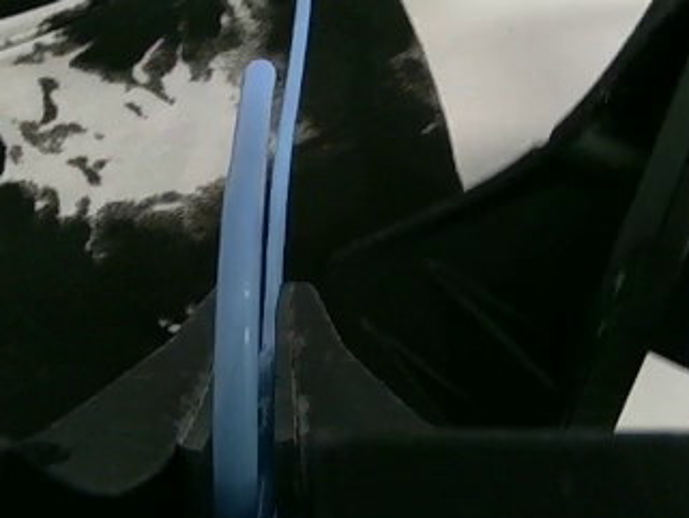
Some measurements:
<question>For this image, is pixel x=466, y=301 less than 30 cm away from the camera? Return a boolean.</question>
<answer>true</answer>
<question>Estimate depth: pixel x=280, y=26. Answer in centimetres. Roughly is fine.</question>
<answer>25 cm</answer>
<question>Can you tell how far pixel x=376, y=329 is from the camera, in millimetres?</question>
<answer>190 mm</answer>
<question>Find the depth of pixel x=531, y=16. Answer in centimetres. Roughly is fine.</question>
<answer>33 cm</answer>
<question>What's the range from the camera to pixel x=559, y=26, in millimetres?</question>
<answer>334 mm</answer>
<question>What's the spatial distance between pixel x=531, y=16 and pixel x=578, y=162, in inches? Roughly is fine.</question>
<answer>8 in</answer>
